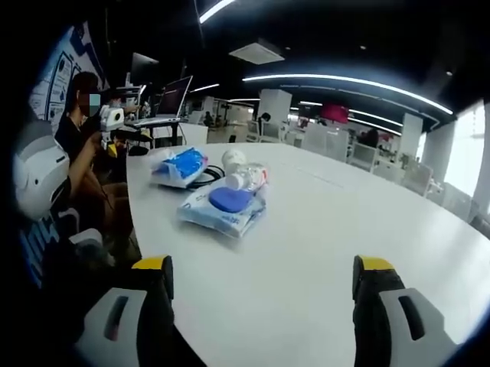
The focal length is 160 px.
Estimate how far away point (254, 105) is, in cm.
483.6
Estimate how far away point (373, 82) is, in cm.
249.1
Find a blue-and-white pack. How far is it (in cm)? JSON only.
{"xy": [178, 166], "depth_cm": 31.5}
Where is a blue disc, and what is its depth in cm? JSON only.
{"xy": [223, 208], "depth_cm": 26.0}
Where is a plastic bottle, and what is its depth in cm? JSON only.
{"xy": [245, 177], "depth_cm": 32.4}
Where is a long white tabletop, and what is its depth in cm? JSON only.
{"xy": [321, 229], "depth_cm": 28.5}
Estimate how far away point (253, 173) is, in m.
0.342
